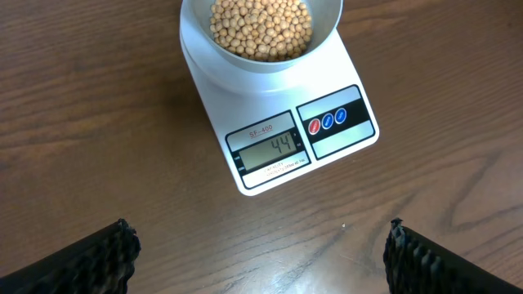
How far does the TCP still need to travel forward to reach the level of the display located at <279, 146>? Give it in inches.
6.1 inches
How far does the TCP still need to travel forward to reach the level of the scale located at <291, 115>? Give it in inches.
6.7 inches
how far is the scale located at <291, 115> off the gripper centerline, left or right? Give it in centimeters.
right 2.7 centimeters
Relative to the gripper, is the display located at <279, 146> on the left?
no
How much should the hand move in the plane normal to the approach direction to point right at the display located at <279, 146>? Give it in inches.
right 0.6 inches, then down 1.5 inches
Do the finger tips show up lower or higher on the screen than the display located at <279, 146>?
lower
